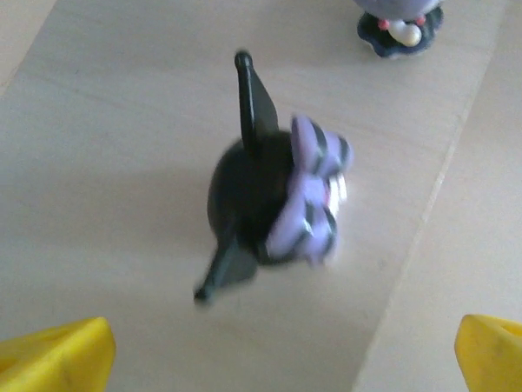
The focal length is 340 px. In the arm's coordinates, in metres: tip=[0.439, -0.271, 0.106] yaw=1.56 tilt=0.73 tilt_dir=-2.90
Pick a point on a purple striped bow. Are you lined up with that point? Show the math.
Purple striped bow: pixel (301, 209)
Spot straight below the gripper: (298, 327)
Gap right in the image ≈ 0.011 m
Gap up in the image ≈ 0.027 m
Image right, in the arm's axes = (cos(yaw), sin(yaw)) = (cos(1.56), sin(1.56)) = (0.011, 1.000)
Image up, in the arm's axes = (-sin(yaw), cos(yaw)) = (-1.000, 0.011)
Move = gap right * image right + gap up * image up = 0.011 * (0.011, 1.000) + 0.027 * (-1.000, 0.011) = (-0.027, 0.011) m
Target = tip + move = (0.439, -0.271) + (-0.027, 0.011) = (0.412, -0.260) m
Distance to move = sqrt((-0.027)^2 + 0.011^2) = 0.029 m
Lined up (within 0.02 m)? 0.029 >= 0.02, so no
